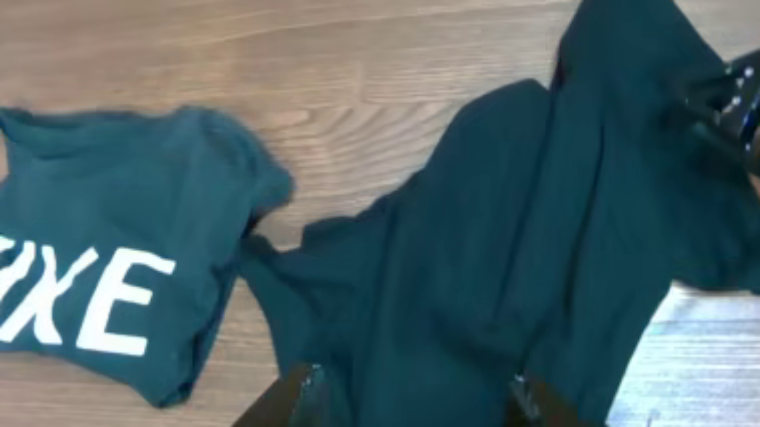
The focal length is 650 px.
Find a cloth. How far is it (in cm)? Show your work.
Position in the image: (125, 203)
Edge pixels: (72, 360), (154, 117)
Apparent size = √((154 - 72)² + (360 - 117)²) = 256 px
True size ≈ 21.1 cm
Depth = focal length · true size / apparent size = 650 · 21.1 / 256 = 53.6 cm
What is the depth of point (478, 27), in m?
0.59
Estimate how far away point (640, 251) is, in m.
0.51
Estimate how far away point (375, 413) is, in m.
0.48
